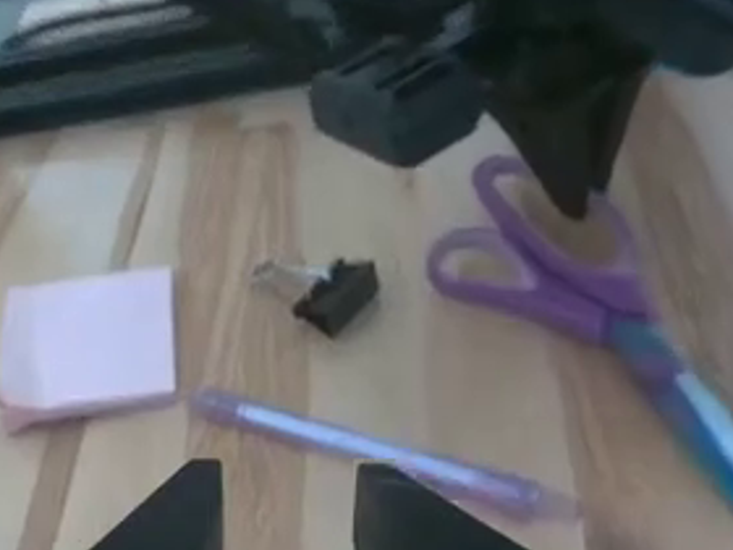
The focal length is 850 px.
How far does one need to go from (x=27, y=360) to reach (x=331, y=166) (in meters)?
0.172

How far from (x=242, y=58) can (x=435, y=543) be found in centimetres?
42.3

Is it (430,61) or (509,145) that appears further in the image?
(509,145)

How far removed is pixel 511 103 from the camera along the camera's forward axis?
11.69 inches

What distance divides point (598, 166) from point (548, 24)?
71mm

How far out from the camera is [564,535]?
26.7 cm

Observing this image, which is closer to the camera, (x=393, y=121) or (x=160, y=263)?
(x=393, y=121)

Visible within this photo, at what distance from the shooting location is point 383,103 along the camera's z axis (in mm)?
263

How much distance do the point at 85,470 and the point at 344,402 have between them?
10.1cm

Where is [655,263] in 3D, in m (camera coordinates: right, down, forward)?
(0.106, -0.003, 0.344)

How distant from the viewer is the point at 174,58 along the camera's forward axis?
0.491 meters

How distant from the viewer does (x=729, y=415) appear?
28.9cm

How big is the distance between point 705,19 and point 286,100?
25.8 cm

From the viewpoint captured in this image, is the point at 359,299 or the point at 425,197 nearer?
the point at 359,299

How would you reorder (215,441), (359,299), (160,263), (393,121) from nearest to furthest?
(393,121) → (215,441) → (359,299) → (160,263)

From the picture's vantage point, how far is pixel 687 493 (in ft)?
0.896

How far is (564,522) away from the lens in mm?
270

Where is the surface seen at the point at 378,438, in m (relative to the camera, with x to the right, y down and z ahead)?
(0.003, 0.058, 0.299)

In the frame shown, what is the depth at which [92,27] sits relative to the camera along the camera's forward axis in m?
0.535

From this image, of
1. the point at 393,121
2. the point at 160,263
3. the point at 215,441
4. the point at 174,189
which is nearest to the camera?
the point at 393,121

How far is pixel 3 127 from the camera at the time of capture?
0.487 m

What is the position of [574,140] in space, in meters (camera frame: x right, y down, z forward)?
(0.072, -0.047, 0.325)

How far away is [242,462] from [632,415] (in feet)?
0.433
